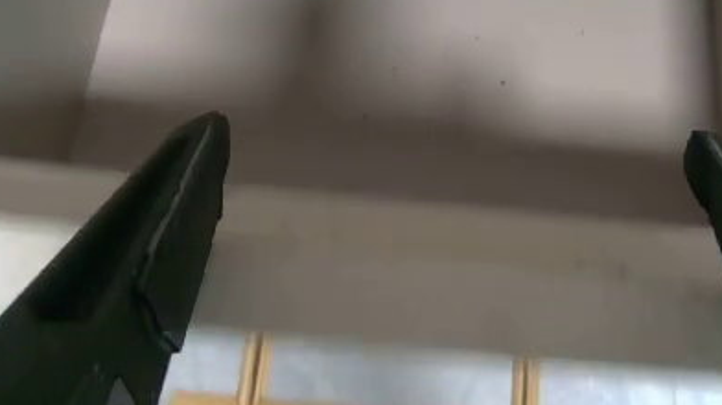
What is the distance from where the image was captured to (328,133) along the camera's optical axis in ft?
1.066

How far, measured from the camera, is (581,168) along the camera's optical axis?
31.7 centimetres

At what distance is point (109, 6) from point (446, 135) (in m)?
0.196

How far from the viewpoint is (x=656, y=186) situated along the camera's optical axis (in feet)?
1.025

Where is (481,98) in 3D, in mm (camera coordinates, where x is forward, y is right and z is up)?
(326, 66, 58)

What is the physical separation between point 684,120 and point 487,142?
11.1 cm

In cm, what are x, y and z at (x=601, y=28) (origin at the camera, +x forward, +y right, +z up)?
(32.9, 13.7, 10.0)

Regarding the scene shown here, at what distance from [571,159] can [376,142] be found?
0.348 feet

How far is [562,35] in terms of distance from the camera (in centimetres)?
32.9

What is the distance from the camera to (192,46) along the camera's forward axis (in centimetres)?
33.5

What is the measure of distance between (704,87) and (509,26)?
11.5 cm

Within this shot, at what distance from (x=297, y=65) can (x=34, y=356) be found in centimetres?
27.4

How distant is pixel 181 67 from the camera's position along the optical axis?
1.090 feet

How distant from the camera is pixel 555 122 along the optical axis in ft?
1.055

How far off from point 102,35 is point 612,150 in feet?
0.923

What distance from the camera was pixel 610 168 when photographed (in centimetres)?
31.7

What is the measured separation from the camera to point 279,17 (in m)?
0.337

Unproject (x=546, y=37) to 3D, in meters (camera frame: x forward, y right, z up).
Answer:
(0.330, 0.105, 0.094)
